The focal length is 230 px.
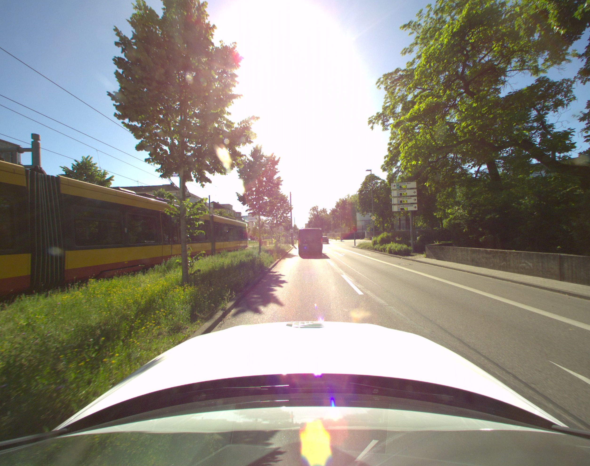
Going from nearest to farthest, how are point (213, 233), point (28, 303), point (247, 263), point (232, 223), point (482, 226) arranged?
point (28, 303) < point (247, 263) < point (482, 226) < point (213, 233) < point (232, 223)

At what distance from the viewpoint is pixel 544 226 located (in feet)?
33.9

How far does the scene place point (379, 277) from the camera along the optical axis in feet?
26.4

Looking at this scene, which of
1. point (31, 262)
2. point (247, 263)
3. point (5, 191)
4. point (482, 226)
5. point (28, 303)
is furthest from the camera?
point (482, 226)

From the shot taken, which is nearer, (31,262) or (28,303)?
(28,303)

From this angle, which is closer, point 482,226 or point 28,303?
point 28,303

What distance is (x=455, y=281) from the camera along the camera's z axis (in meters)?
7.13

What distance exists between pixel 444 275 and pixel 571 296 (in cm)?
315

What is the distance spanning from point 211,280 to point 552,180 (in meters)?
16.1

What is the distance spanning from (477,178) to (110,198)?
24296mm

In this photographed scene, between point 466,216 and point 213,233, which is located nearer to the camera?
point 466,216

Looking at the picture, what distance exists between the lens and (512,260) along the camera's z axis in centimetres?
792

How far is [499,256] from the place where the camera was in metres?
8.44

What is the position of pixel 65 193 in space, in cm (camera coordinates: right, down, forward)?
(-651, -111, 670)

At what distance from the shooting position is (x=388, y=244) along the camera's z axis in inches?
757

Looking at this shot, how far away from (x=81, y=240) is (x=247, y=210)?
9634 mm

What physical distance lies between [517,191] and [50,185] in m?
17.7

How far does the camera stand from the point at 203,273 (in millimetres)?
7118

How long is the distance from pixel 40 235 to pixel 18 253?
59 cm

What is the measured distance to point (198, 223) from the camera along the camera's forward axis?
6494 mm

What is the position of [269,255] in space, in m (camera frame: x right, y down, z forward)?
(-1.68, 1.44, 15.10)

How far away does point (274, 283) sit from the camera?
24.4ft

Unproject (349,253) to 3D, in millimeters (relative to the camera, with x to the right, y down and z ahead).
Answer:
(4886, 1770, 20226)
